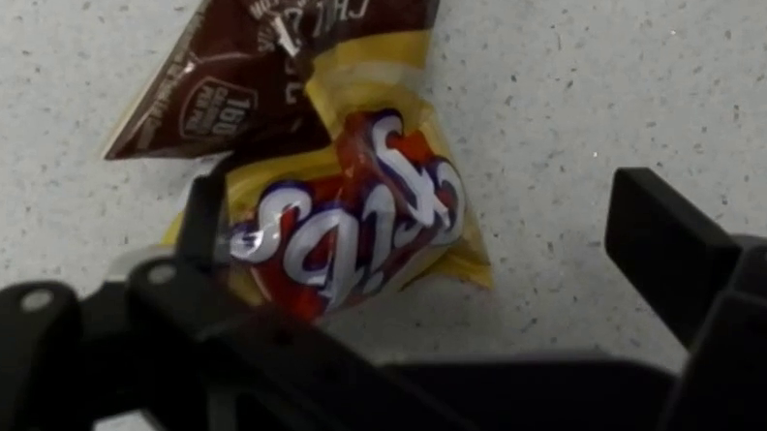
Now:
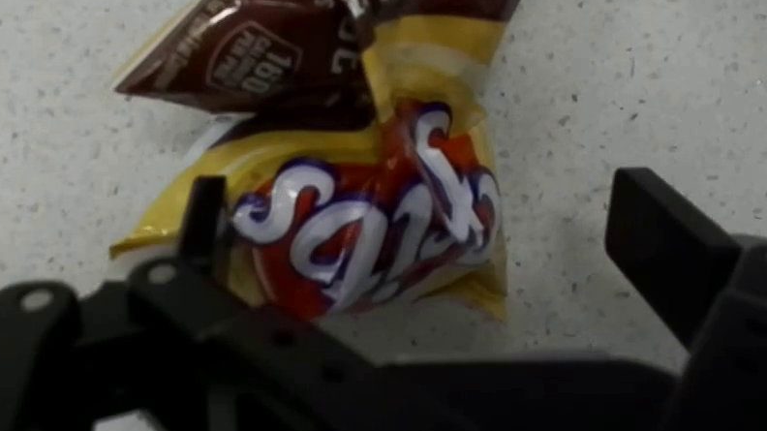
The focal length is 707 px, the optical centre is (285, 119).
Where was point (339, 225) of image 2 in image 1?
[322, 233]
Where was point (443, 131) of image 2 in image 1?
[397, 132]
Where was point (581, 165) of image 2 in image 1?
[532, 136]
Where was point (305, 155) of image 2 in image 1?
[281, 179]
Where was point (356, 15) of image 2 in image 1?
[293, 55]
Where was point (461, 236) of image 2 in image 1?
[428, 221]
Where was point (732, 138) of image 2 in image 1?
[660, 85]
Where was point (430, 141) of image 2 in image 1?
[387, 144]
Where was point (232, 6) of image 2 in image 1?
[188, 67]
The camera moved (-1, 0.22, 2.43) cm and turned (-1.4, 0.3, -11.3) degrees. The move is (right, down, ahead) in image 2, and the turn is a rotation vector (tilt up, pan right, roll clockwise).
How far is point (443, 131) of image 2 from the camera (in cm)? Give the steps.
Match in image 1: (397, 132)
Lens distortion: small
With the camera's turn undone = (397, 132) rotated by (1.4, -0.3, 11.3) degrees = (390, 136)
Disparity in x = 390 - 443 = -53 px
Pixels from centre = 390 - 285 = 105 px
Depth = (focal length * move right - pixels from centre * move ahead) / disparity = (707 * (-1) - 105 * 2.43) / (-53) = (-707 - 255.15) / (-53) = -962.15 / (-53) = 18.2 cm
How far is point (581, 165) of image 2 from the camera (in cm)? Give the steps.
Match in image 1: (532, 136)
Lens distortion: small
With the camera's turn undone = (532, 136) rotated by (1.4, -0.3, 11.3) degrees = (521, 166)
Disparity in x = 521 - 581 = -60 px
Pixels from centre = 521 - 285 = 236 px
Depth = (focal length * move right - pixels from centre * move ahead) / disparity = (707 * (-1) - 236 * 2.43) / (-60) = (-707 - 573.48) / (-60) = -1280.48 / (-60) = 21.3 cm
